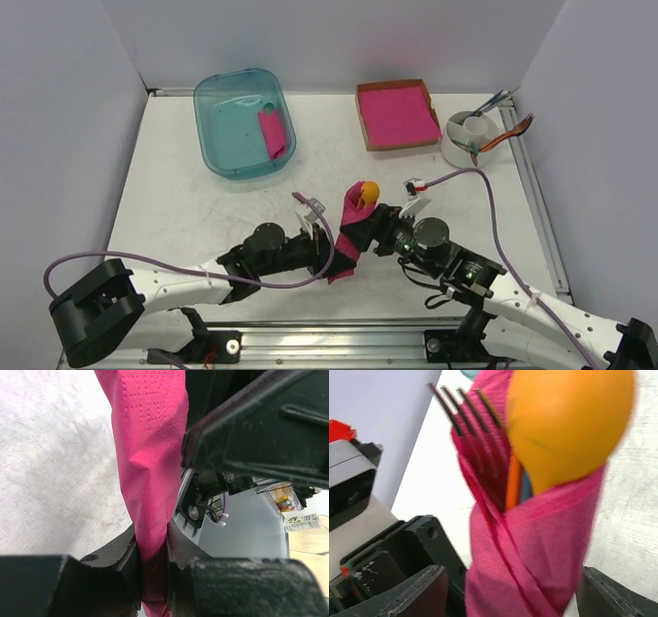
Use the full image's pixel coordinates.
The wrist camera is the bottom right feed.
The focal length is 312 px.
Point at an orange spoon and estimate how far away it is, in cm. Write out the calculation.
Position in the image: (572, 408)
Edge pixels: (506, 416), (630, 416)
Size in pixels = 630 − 506 = 124 px
Physical size ≈ 3.5 cm
Depth = focal length × physical size ÷ size in pixels = 312 × 3.5 ÷ 124 = 8.8 cm
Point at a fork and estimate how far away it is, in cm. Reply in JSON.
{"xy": [467, 416], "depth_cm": 11.5}
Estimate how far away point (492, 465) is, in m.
0.123
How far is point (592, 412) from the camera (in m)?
0.080
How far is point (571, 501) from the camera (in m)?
0.097
